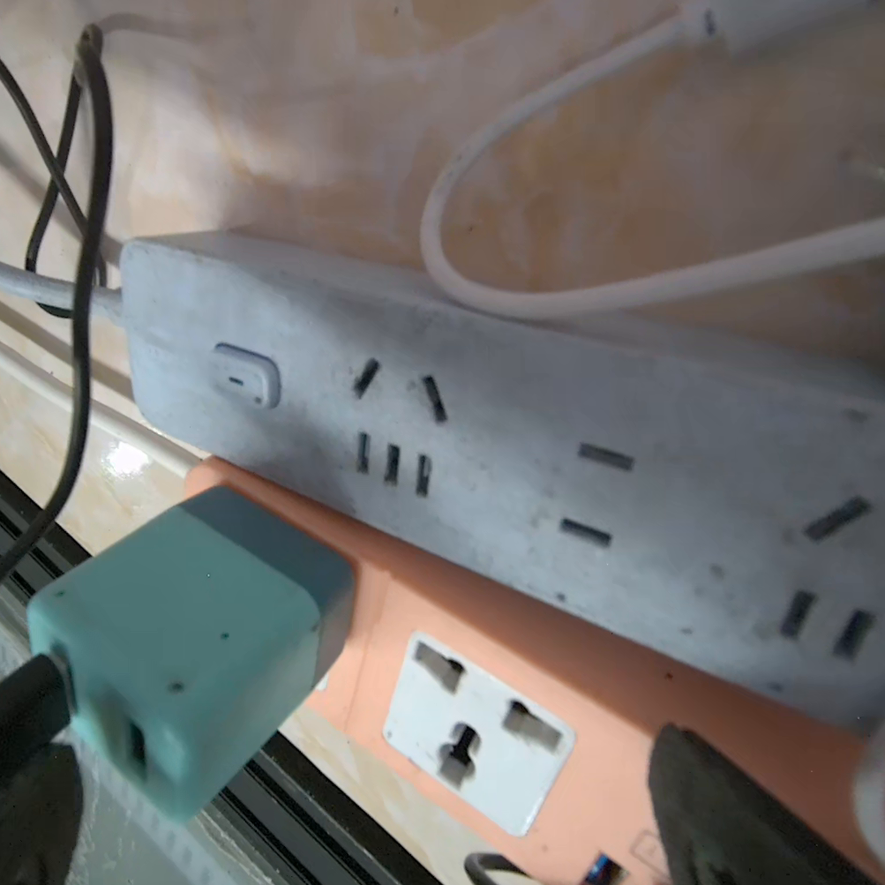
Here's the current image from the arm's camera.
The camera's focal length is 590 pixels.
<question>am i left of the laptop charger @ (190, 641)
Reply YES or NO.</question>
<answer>NO</answer>
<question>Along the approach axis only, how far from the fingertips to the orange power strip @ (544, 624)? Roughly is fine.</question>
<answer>0.02 m</answer>
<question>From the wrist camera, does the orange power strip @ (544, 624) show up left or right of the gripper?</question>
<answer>right</answer>
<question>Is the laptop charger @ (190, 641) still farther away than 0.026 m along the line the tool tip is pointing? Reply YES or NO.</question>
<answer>NO</answer>
